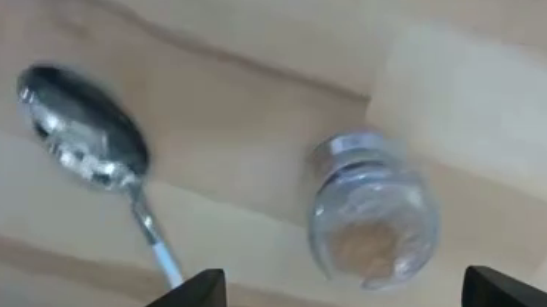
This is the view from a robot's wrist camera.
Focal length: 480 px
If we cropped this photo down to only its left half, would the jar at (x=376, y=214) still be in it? no
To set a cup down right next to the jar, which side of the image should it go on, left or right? right
